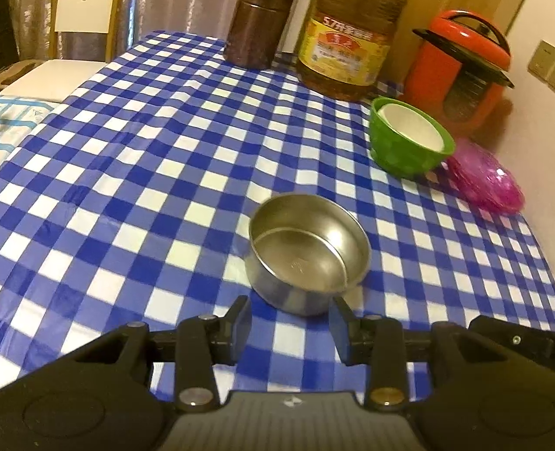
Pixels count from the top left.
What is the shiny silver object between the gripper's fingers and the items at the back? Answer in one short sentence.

It is a metal bowl.

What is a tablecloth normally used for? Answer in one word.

Covering

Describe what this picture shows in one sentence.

A black gripper reaches toward a metal bowl on a table covered with a blue and white checked cloth, with jars and other kitchen items behind it.

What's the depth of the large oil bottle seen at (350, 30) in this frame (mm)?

513

